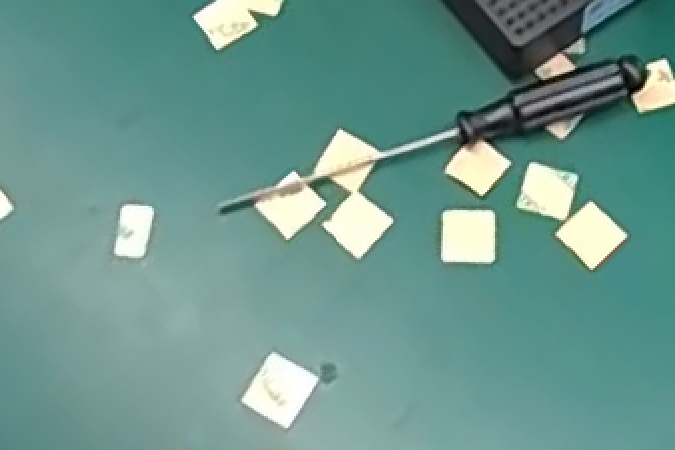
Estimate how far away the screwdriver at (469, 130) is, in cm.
34.3
